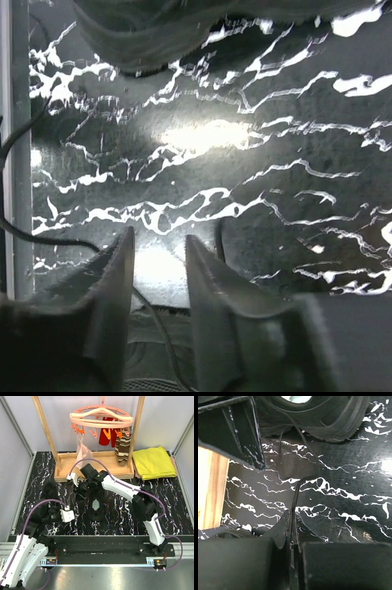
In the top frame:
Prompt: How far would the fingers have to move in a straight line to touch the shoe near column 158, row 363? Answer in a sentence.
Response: The shoe near column 158, row 363 is located 9.5 cm from the end effector's fingertips.

